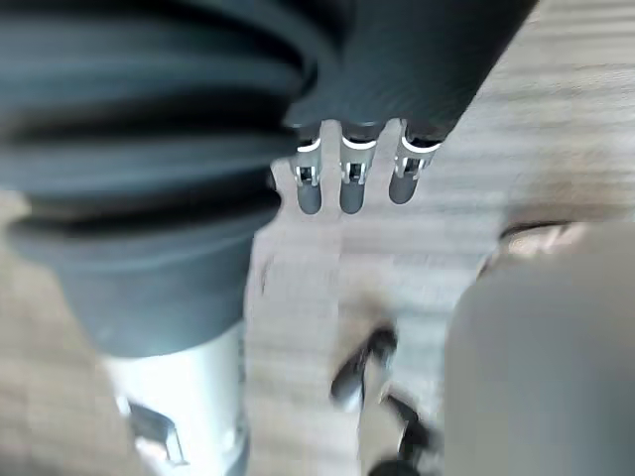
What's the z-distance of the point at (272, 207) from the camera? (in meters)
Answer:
0.075 meters.
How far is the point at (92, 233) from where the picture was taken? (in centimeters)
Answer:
6.2 centimeters.
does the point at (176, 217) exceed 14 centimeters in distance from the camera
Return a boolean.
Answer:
False
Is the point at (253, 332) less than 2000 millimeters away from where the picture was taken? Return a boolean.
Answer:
True
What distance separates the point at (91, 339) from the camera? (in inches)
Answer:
3.7 inches.
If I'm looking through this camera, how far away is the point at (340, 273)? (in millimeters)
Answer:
611 millimeters.
